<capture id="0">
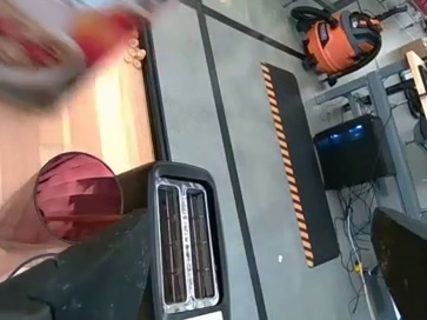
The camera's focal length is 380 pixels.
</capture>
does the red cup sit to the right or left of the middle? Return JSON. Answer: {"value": "left"}
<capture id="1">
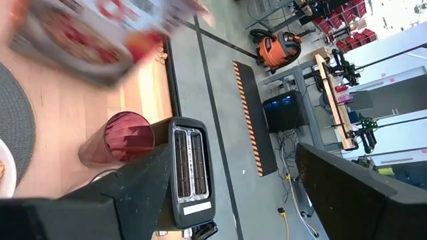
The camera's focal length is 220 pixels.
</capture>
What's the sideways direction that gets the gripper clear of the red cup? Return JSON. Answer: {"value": "right"}
